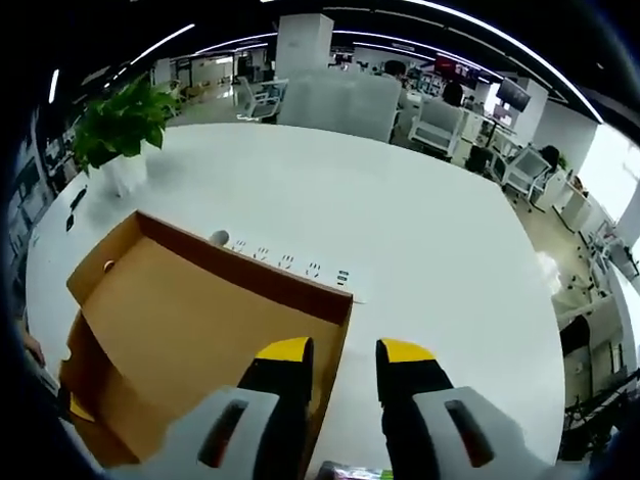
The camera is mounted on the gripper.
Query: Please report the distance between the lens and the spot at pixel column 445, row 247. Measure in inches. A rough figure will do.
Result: 14 in
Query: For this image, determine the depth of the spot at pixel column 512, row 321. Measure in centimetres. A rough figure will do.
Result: 24 cm
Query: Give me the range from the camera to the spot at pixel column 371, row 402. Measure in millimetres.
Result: 182 mm
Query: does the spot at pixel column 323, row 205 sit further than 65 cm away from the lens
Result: No
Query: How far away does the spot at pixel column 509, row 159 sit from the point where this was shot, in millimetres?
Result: 1552 mm
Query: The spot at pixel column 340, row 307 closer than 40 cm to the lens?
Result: Yes
